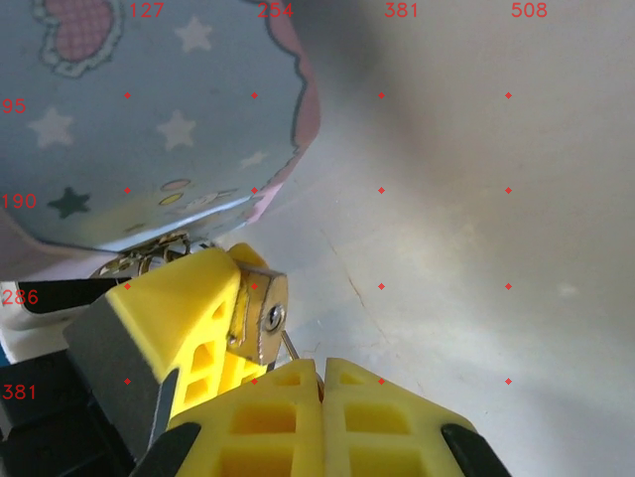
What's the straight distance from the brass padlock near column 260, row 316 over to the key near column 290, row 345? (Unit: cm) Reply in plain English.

The direct distance between the brass padlock near column 260, row 316 and the key near column 290, row 345 works out to 17.4 centimetres.

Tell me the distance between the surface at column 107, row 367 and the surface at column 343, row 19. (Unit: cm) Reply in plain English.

The Euclidean distance from the surface at column 107, row 367 to the surface at column 343, row 19 measures 12.5 centimetres.

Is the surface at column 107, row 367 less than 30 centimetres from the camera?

Yes

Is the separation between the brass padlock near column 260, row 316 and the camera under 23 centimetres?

Yes

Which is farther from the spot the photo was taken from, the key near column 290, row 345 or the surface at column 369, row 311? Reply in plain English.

Measured from the camera, the farther of the key near column 290, row 345 and the surface at column 369, row 311 is the key near column 290, row 345.

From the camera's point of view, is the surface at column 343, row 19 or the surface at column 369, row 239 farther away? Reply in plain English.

Of the two, the surface at column 369, row 239 and the surface at column 343, row 19, the farther is the surface at column 369, row 239.

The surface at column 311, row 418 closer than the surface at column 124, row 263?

Yes

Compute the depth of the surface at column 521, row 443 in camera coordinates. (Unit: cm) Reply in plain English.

Along the camera's viewing axis, the surface at column 521, row 443 is 10.9 centimetres out.

